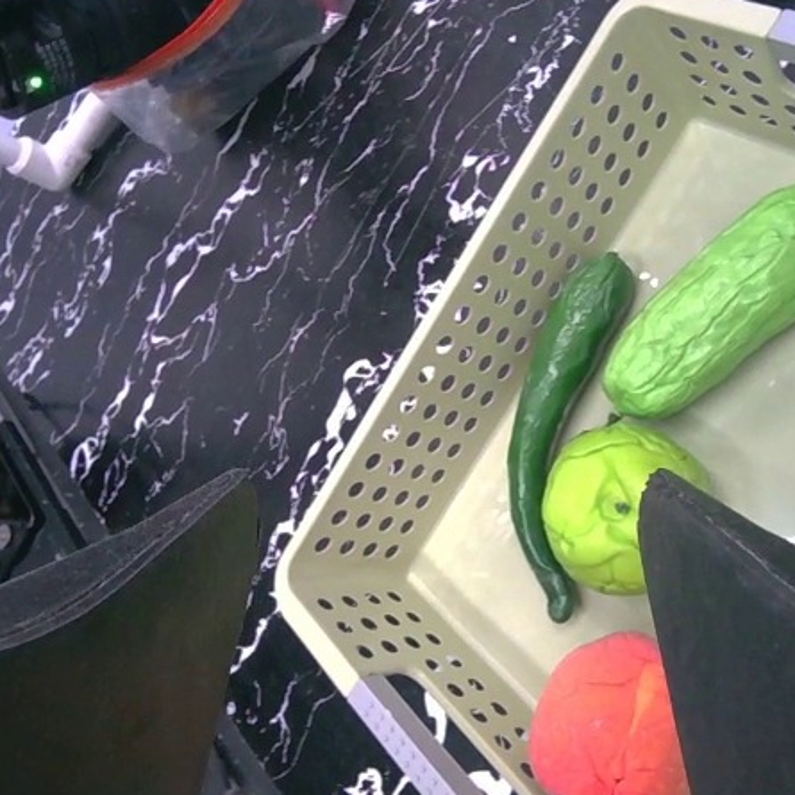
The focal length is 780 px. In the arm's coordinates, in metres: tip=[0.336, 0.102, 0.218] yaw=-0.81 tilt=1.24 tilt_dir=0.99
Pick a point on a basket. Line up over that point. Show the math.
Basket: pixel (467, 358)
Going straight down, the gripper lands at: (720, 552)
Offset right in the image ~ -0.088 m
Offset up in the image ~ 0.086 m
Image right, in the arm's axes = (cos(yaw), sin(yaw)) = (cos(-0.81), sin(-0.81)) = (0.689, -0.724)
Image up, in the arm's axes = (-sin(yaw), cos(yaw)) = (0.724, 0.689)
Move = offset right * image right + offset up * image up = -0.088 * (0.689, -0.724) + 0.086 * (0.724, 0.689) = (0.002, 0.123) m
New position = tip + move = (0.336, 0.102) + (0.002, 0.123) = (0.338, 0.225) m
Length of the move = sqrt(0.002**2 + 0.123**2) = 0.123 m
Lined up to begin with (within 0.02 m)? 0.123 >= 0.02, so no
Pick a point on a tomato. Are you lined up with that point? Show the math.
Tomato: pixel (610, 740)
Going straight down, the gripper lands at: (720, 552)
Offset right in the image ~ -0.029 m
Offset up in the image ~ -0.065 m
Image right, in the arm's axes = (cos(yaw), sin(yaw)) = (cos(-0.81), sin(-0.81)) = (0.689, -0.724)
Image up, in the arm's axes = (-sin(yaw), cos(yaw)) = (0.724, 0.689)
Move = offset right * image right + offset up * image up = -0.029 * (0.689, -0.724) + (-0.065) * (0.724, 0.689) = (-0.067, -0.024) m
New position = tip + move = (0.336, 0.102) + (-0.067, -0.024) = (0.269, 0.078) m
Length of the move = sqrt((-0.067)**2 + (-0.024)**2) = 0.071 m
Lined up (within 0.02 m)? 0.071 >= 0.02, so no
